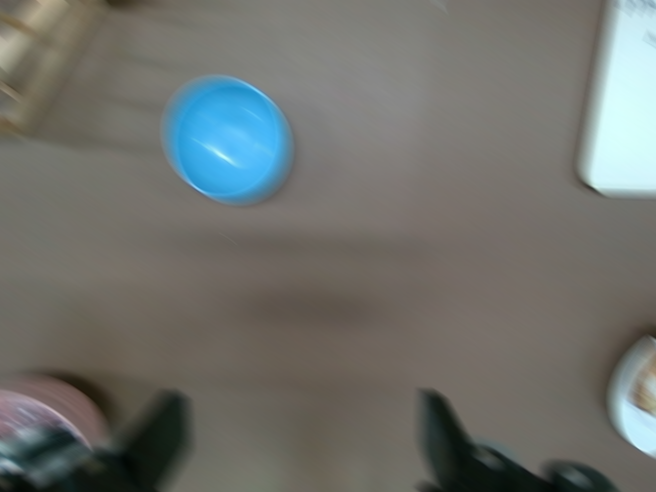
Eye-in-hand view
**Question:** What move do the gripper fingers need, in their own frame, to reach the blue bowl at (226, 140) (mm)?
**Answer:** left by 120 mm, up by 171 mm and forward by 345 mm

